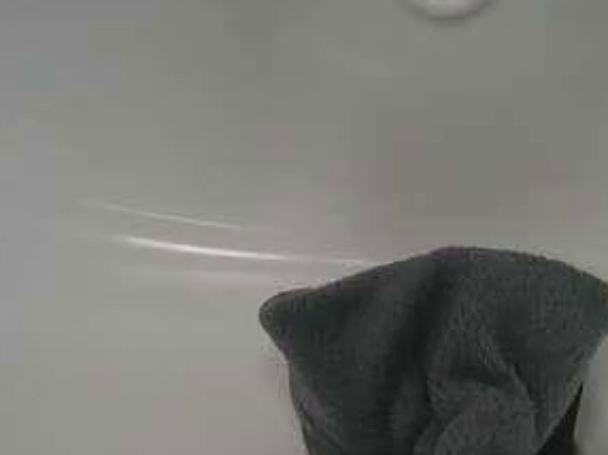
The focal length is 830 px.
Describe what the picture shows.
A dark grey cloth is bunched up in front of a smooth, pale, shiny surface with curved streaks of reflected light, and part of a round white object shows at the top.

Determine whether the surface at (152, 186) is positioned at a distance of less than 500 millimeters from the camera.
Yep.

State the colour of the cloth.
Dark grey

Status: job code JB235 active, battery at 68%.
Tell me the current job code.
The current job code is JB235.

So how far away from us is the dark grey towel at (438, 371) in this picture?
183 millimeters, roughly.

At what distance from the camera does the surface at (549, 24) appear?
Its depth is about 210 millimeters.

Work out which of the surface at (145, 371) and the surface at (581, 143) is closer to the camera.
The surface at (581, 143), I think.

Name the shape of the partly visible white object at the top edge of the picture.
Round

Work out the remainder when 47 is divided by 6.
5

